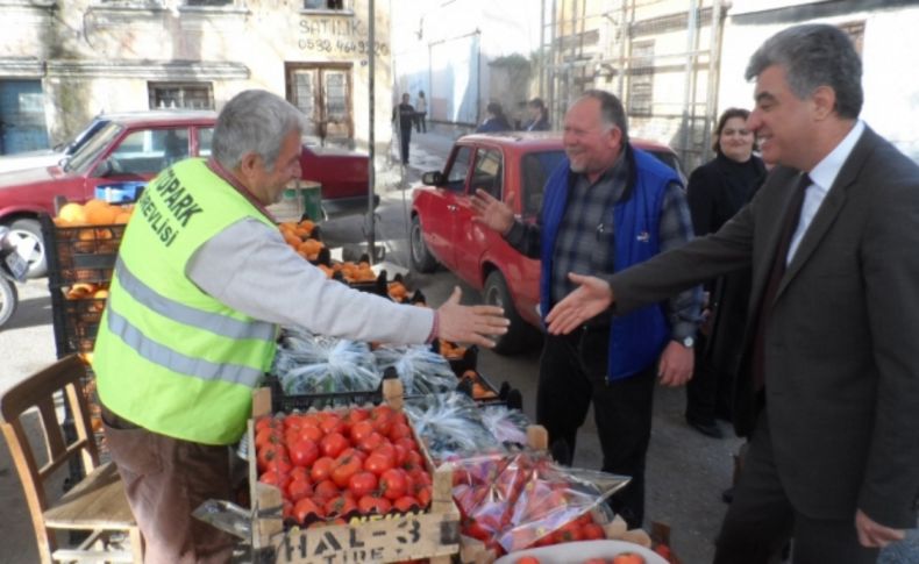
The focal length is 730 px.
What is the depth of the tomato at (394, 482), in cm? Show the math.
Edge pixels: (392, 468), (393, 500)
Physical size ≈ 8.2 cm
Apparent size = √((393 - 392)² + (500 - 468)²) = 32 px
Depth = focal length · physical size / apparent size = 730 · 8.2 / 32 = 187.1 cm
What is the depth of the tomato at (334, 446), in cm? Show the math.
Edge pixels: (320, 444), (348, 444)
Physical size ≈ 8.4 cm
Apparent size = 348 - 320 = 28 px
Depth = focal length · physical size / apparent size = 730 · 8.4 / 28 = 219.0 cm
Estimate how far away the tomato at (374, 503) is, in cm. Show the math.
Edge pixels: (358, 505), (391, 505)
Physical size ≈ 8.3 cm
Apparent size = 391 - 358 = 33 px
Depth = focal length · physical size / apparent size = 730 · 8.3 / 33 = 183.6 cm
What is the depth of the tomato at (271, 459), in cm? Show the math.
Edge pixels: (257, 461), (289, 461)
Physical size ≈ 9.0 cm
Apparent size = 289 - 257 = 32 px
Depth = focal length · physical size / apparent size = 730 · 9.0 / 32 = 205.3 cm
